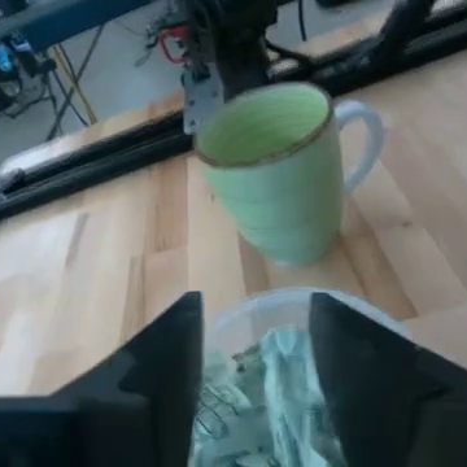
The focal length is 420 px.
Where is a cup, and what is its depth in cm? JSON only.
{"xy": [265, 183], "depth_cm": 23.6}
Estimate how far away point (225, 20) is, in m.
0.36
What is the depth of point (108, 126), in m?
0.61
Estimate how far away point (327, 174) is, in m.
0.25
